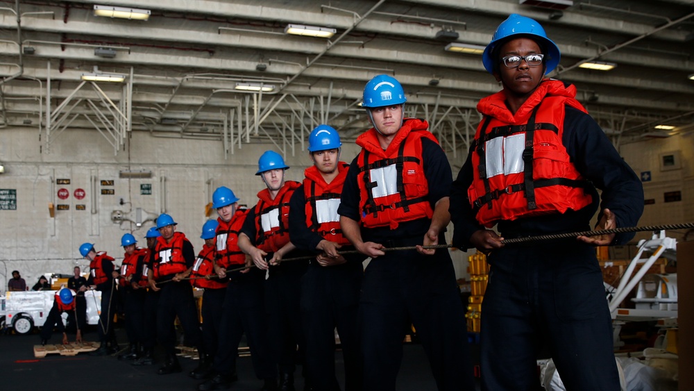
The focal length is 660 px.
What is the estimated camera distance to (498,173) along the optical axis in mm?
2764

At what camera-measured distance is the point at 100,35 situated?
15070 mm

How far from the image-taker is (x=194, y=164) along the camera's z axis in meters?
24.5

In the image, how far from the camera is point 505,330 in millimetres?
2723

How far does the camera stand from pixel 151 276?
10320mm

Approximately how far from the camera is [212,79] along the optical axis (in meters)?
18.7

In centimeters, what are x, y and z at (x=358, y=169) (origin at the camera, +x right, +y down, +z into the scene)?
(7, -16, 418)

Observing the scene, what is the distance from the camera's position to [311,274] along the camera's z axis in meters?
5.02

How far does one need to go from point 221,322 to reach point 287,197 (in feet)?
6.23

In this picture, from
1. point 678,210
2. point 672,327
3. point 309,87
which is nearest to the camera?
point 672,327

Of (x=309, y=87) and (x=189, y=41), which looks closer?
(x=189, y=41)

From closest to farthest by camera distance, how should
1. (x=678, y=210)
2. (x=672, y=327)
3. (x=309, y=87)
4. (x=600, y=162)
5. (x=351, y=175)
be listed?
(x=600, y=162) < (x=351, y=175) < (x=672, y=327) < (x=309, y=87) < (x=678, y=210)

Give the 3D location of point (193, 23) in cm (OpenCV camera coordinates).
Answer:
(-345, -384, 1477)

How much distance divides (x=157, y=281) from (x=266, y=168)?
14.8 feet

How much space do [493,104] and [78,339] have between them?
14.2 meters

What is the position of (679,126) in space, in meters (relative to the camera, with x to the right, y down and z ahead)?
(12.34, -2.55, 24.48)

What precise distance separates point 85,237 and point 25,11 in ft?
35.9

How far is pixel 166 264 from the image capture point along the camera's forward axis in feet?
31.7

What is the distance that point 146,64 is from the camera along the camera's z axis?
55.7ft

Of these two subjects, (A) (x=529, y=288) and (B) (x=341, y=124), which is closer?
(A) (x=529, y=288)

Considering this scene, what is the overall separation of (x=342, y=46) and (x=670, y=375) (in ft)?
40.8

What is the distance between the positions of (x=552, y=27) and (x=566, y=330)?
14.5 metres

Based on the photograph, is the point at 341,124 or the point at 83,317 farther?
the point at 341,124
